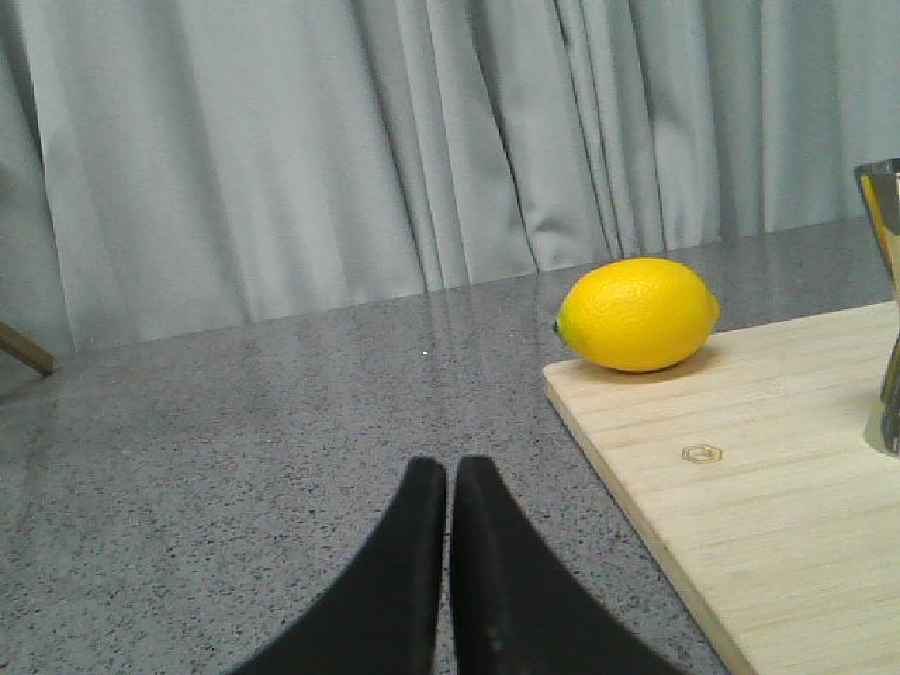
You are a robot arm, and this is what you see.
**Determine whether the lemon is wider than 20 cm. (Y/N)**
N

